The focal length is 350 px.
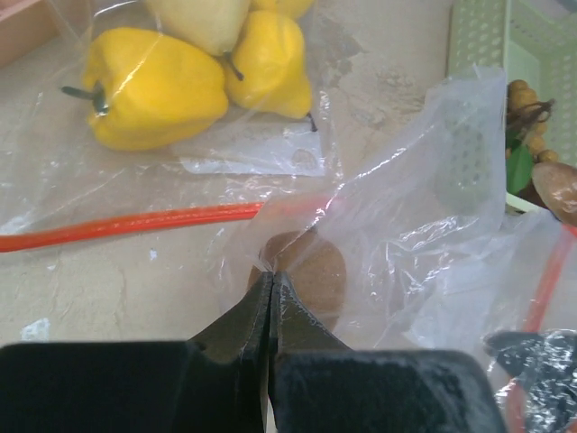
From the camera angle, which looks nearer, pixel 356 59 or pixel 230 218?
pixel 230 218

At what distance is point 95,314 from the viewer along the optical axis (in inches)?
9.48

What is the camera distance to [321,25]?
0.353 metres

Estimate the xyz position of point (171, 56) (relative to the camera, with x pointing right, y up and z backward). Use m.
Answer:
(-0.076, 0.103, -0.219)

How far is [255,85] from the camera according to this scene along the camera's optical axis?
25.5cm

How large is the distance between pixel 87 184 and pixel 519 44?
0.581 m

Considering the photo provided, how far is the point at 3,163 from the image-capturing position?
0.226 m

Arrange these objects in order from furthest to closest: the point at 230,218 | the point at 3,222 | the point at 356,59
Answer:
the point at 356,59
the point at 230,218
the point at 3,222

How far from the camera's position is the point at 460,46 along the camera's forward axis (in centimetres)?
41.3

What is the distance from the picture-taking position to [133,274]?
0.254 m

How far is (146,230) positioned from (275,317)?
0.197 metres

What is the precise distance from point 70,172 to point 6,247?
0.211 ft

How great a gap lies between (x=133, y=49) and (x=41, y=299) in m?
0.171

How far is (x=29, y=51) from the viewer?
23.7cm

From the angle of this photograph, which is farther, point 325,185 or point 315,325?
point 325,185

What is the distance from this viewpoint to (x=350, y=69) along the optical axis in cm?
36.4

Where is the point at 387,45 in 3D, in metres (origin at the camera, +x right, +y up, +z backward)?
(0.106, 0.196, -0.391)
